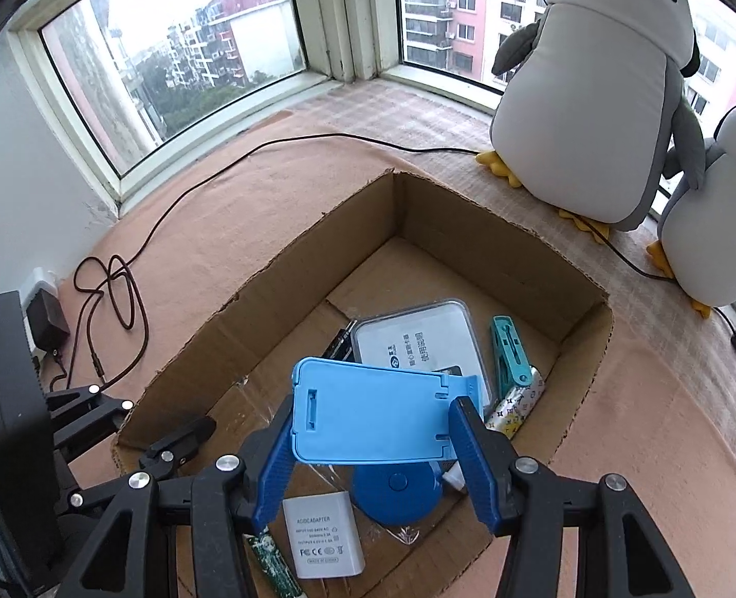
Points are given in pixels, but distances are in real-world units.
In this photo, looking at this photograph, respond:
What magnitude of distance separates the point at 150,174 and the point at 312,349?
375 mm

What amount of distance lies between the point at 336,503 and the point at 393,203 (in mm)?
195

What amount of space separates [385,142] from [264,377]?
0.866 ft

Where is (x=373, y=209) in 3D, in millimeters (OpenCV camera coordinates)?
(3, -61, 210)

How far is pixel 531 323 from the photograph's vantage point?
0.20 meters

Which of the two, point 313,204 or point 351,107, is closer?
point 313,204

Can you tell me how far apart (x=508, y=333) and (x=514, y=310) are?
3.1cm

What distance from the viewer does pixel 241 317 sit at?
0.18 m

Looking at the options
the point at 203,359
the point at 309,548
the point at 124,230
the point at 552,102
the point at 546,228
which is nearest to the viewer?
the point at 309,548

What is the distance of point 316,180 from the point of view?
30.4 centimetres

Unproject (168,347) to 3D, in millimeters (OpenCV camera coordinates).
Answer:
(-167, 38, 225)

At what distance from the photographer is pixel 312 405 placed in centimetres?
9.9

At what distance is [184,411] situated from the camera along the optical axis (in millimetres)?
171

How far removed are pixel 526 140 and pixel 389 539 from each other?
0.32 meters

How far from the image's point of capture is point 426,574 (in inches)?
4.00

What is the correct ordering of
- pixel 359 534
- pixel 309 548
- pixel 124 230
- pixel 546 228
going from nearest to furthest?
pixel 309 548
pixel 359 534
pixel 546 228
pixel 124 230

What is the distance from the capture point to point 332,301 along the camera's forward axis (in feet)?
0.73

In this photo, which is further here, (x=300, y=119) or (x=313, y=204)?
(x=300, y=119)

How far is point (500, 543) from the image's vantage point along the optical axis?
13.5cm

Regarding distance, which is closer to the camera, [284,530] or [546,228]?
[284,530]

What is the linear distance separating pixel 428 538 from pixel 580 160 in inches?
11.55

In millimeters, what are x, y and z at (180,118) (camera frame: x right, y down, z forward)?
(-283, -279, 361)

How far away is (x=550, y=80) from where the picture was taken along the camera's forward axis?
179 millimetres
